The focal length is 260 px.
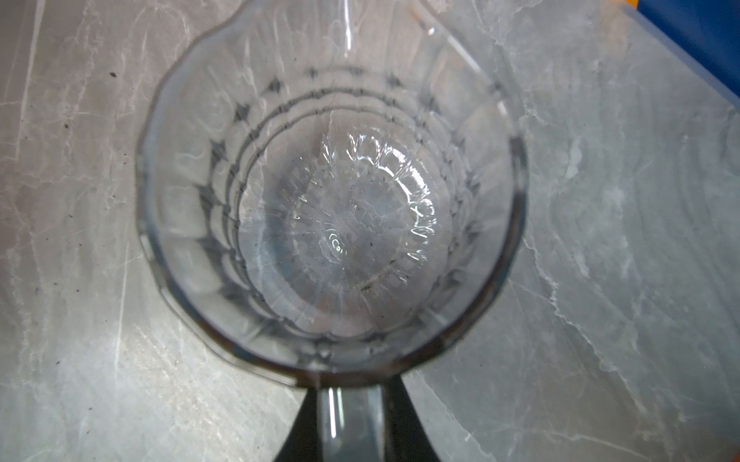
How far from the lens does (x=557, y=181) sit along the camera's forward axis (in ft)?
0.500

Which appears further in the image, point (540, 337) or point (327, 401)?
point (540, 337)

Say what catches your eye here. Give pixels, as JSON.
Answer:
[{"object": "clear ribbed glass server", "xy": [332, 208]}]

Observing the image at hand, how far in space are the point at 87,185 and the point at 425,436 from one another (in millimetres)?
198

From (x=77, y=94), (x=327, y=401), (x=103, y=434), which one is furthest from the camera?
(x=77, y=94)

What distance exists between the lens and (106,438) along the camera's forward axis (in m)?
0.129

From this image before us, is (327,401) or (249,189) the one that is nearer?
(327,401)

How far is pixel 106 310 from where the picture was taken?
136mm

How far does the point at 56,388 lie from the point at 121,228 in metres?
0.080

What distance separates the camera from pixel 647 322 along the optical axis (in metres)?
0.144

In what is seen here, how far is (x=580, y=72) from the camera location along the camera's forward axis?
0.530 feet

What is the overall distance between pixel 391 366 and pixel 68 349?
167mm

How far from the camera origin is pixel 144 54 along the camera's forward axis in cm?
15.4

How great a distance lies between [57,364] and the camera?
132mm

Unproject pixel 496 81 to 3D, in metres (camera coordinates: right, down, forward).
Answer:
(0.083, -0.081, 0.159)

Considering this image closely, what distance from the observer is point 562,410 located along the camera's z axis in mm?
137

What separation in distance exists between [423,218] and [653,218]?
0.136m

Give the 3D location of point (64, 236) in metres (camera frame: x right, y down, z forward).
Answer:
(-0.160, 0.007, 0.140)
